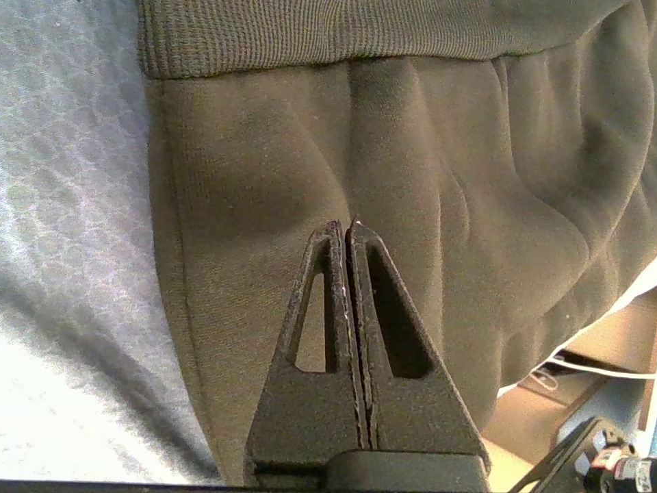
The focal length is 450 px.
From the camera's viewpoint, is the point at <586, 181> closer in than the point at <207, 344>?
Nope.
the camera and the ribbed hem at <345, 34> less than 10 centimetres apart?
Nope.
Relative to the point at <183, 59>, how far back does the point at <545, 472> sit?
Around 38.1 centimetres.
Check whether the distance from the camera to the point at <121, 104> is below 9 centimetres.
Nope.
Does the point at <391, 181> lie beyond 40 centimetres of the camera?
Nope.
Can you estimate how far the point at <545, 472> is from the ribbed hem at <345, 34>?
Around 51.5 centimetres.
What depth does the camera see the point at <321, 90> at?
Around 14.5 centimetres.
